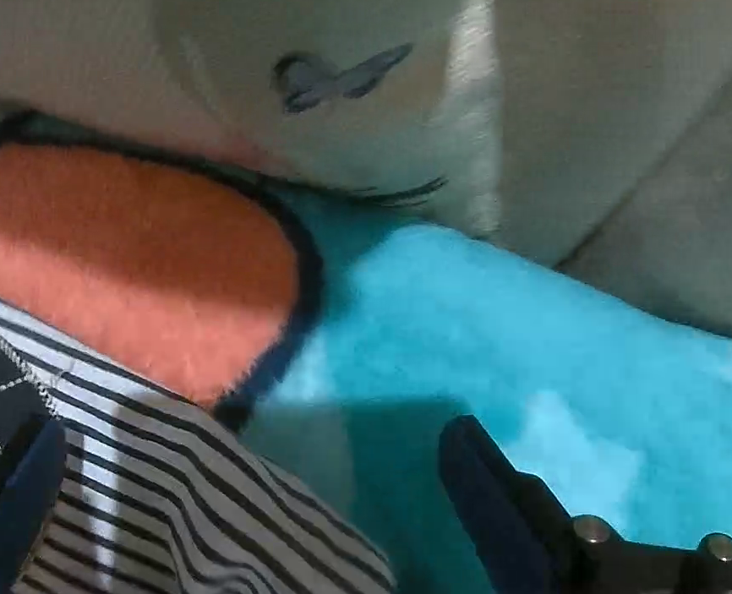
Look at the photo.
Question: In this picture, how far from the camera is the navy-and-white striped pants near (125, 503) (inches)? Use a full sentence.
Answer: The depth at the navy-and-white striped pants near (125, 503) is 4.4 in.

Question: Give me the range from the camera to the fluffy turquoise blanket near (556, 367). I need it in inches. Use a full sentence.
Answer: The depth at the fluffy turquoise blanket near (556, 367) is 5.9 in.

Question: Which one is less deep in the scene, pixel (362, 184) or pixel (154, 69)? Use a full sentence.
Answer: Comparing pixel (362, 184) and pixel (154, 69), the smaller distance from the camera belongs to pixel (154, 69).

Question: Does the gap between the lens and pixel (141, 209) exceed 2.8 in? True or false?
Answer: true

